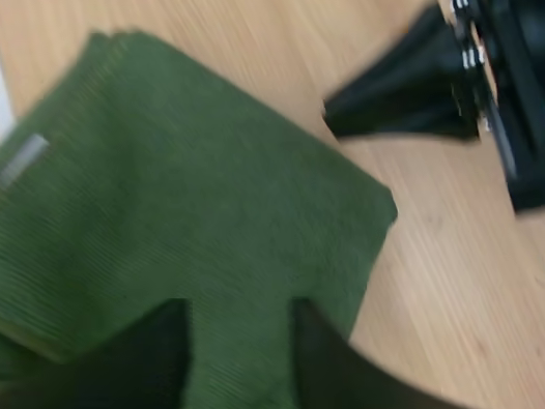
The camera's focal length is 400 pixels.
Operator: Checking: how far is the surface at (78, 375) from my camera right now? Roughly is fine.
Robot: In camera coordinates, the surface at (78, 375) has a depth of 7 cm.
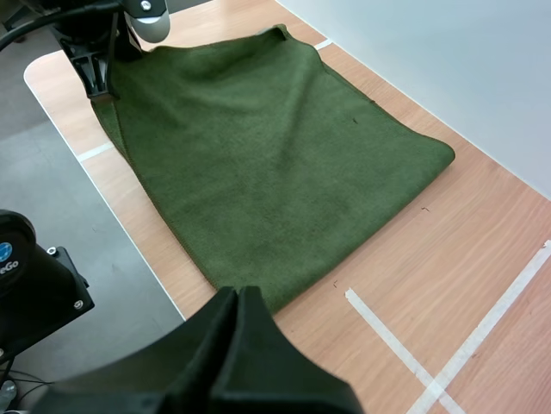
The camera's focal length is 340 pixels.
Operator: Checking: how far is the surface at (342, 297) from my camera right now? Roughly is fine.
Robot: In camera coordinates, the surface at (342, 297) has a depth of 34 cm.
